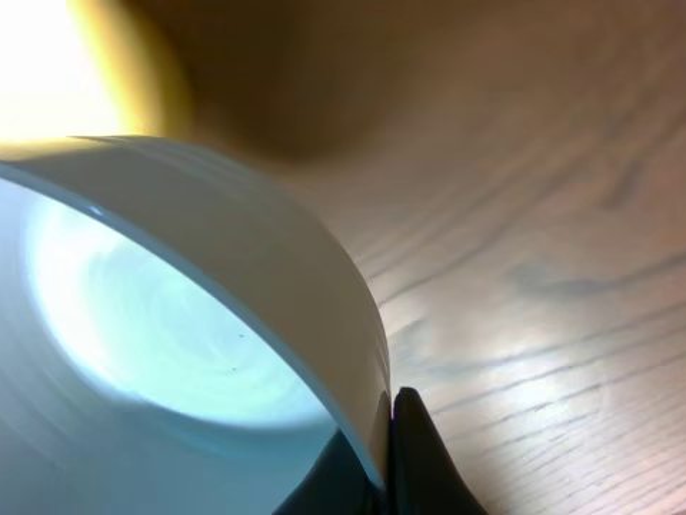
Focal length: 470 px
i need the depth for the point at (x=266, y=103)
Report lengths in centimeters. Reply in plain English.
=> The camera sees the point at (x=266, y=103) at a depth of 22.0 cm.
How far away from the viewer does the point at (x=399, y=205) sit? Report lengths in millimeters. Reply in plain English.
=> The distance from the camera to the point at (x=399, y=205) is 224 mm.
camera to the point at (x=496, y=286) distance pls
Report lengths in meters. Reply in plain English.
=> The point at (x=496, y=286) sits 0.229 m from the camera.
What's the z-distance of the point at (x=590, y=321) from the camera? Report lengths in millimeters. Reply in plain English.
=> In camera coordinates, the point at (x=590, y=321) has a depth of 225 mm.
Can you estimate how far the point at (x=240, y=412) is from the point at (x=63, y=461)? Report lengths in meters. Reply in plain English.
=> A string stretched from the point at (x=63, y=461) to the point at (x=240, y=412) would measure 0.050 m.
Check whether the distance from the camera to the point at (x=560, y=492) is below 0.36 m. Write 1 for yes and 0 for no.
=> 1
